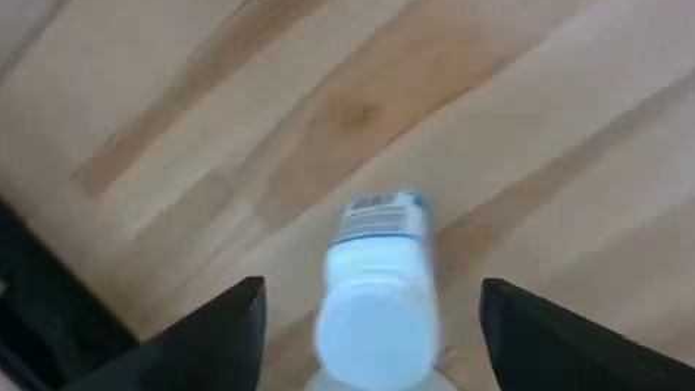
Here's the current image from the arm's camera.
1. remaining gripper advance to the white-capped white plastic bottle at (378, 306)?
1.5 in
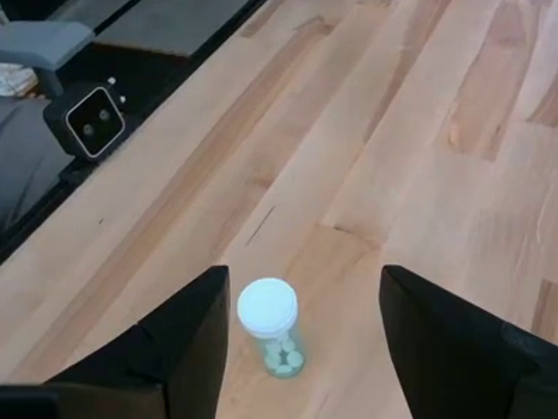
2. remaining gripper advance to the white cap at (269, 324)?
2.8 in
